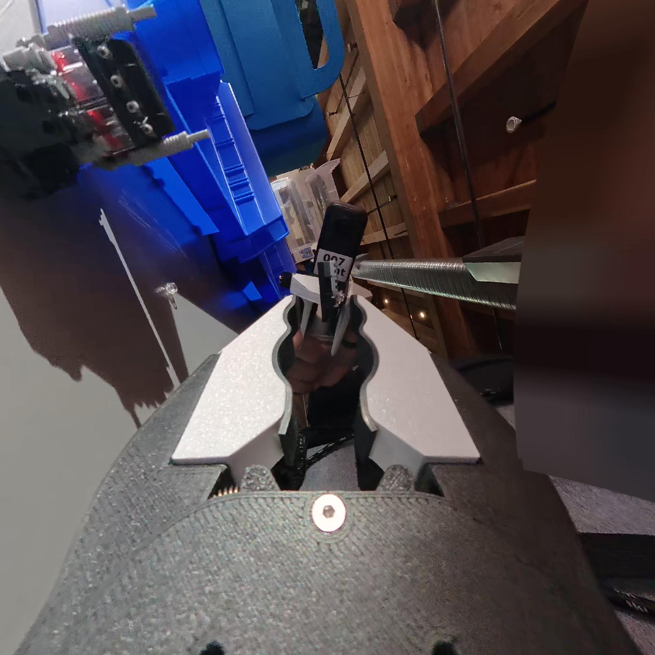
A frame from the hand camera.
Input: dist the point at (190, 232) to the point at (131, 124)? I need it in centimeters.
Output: 19.9 cm
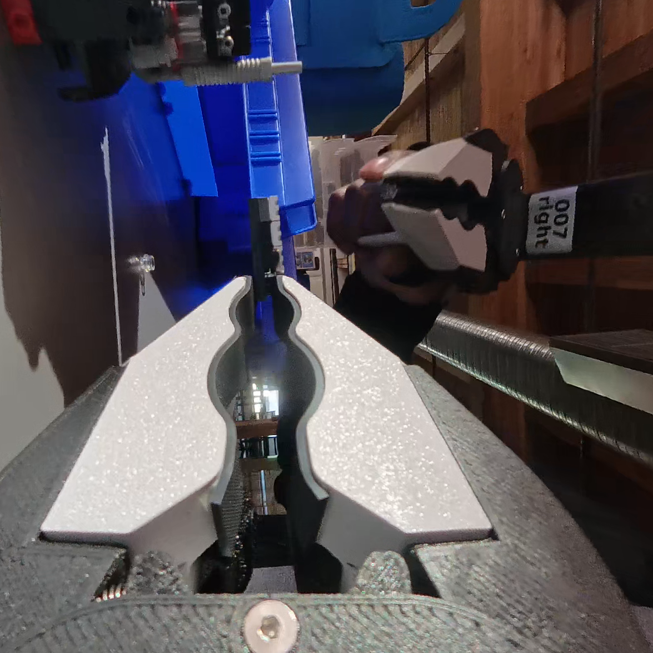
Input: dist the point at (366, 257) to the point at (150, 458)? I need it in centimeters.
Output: 25.4 cm
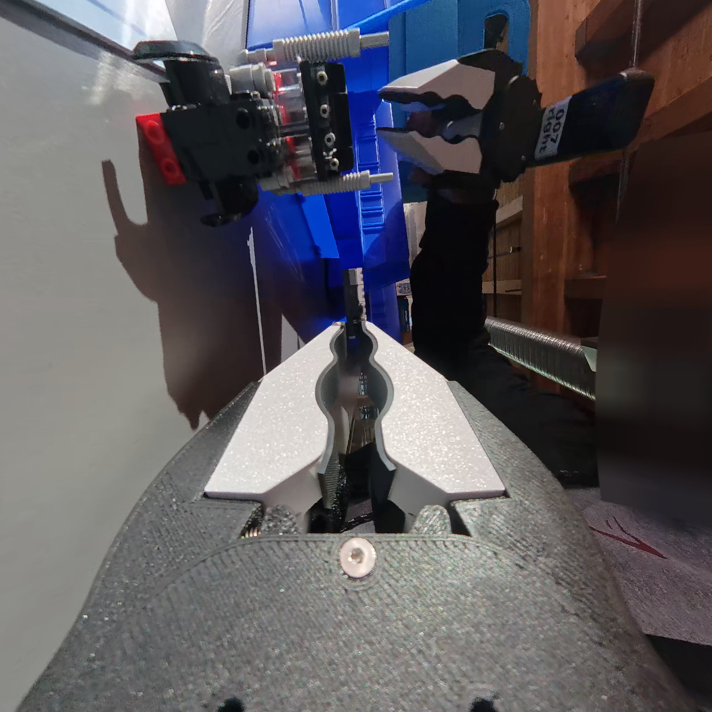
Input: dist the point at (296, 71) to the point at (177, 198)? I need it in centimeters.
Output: 5.4 cm
